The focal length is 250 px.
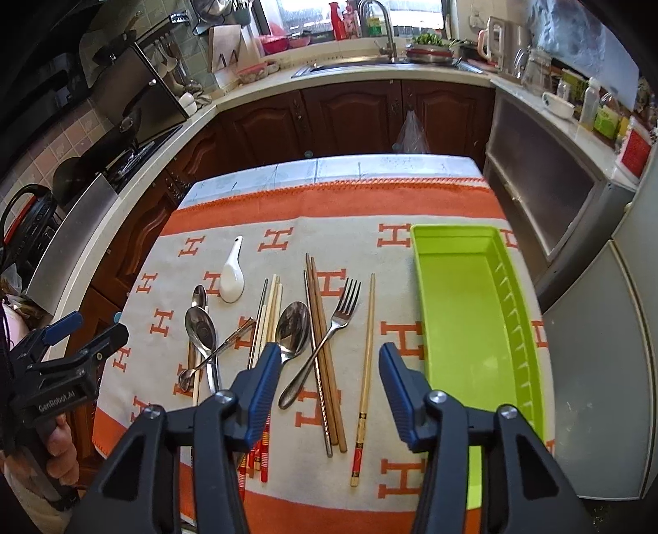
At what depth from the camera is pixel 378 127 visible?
0.83 m

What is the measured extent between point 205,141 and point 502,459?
1.04 meters

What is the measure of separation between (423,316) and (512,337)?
115 mm

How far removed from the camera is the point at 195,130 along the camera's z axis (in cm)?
65.5

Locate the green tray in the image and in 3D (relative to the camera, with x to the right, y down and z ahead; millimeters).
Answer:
[461,288], at (158, 6, 274)

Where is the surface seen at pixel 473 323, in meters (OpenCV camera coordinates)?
(0.162, 0.045, 0.248)

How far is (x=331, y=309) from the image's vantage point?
29.3 centimetres

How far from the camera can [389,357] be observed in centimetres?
10.4

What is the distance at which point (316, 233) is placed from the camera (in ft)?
1.19

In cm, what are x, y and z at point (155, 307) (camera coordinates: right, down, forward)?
(-29.1, 4.1, 34.6)

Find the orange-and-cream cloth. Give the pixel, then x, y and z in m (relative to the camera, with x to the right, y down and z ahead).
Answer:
(288, 242), at (-0.060, -0.059, 0.362)

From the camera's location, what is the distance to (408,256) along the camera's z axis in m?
0.31

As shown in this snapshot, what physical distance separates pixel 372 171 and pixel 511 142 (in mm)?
621

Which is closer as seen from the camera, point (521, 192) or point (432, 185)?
point (432, 185)

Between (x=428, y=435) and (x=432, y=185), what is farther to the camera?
(x=432, y=185)

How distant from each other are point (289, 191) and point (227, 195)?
15.2 cm

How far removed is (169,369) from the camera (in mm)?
283

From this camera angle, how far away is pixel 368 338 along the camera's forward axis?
264mm

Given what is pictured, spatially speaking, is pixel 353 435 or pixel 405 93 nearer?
pixel 353 435
